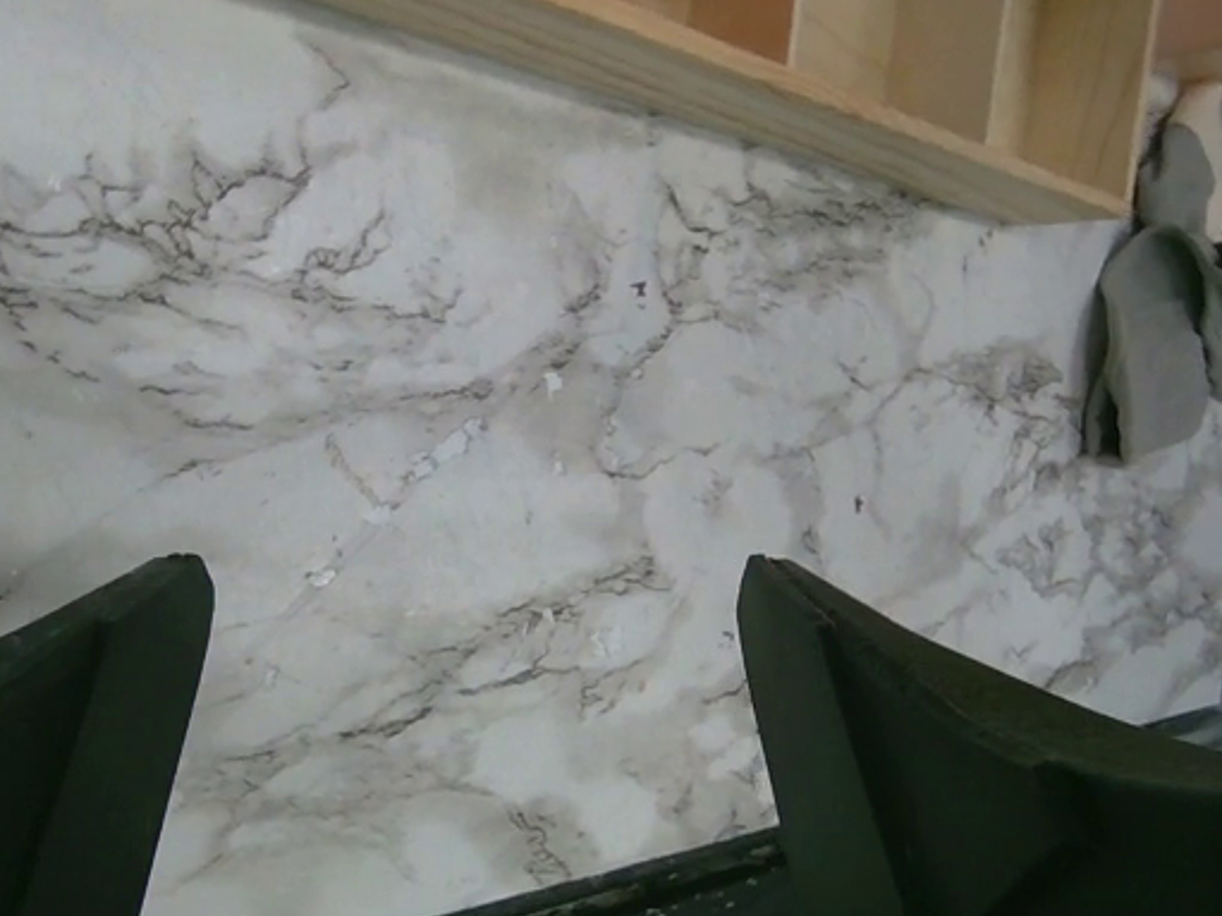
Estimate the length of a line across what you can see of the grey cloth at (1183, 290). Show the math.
Real size: about 16.6 cm
Edge pixels: (1167, 445), (1199, 141)
Size in the image = sqrt((1199 - 1167)^2 + (445 - 141)^2) = 306 px
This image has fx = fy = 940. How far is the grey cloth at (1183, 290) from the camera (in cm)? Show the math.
Distance from the camera = focal length * real size / size in the image = 940 * 16.6 / 306 = 51.0 cm
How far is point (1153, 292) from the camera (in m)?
0.50
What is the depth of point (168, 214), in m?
0.23
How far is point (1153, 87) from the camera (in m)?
0.50
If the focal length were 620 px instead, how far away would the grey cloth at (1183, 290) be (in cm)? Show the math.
Distance from the camera = focal length * real size / size in the image = 620 * 16.6 / 306 = 33.6 cm
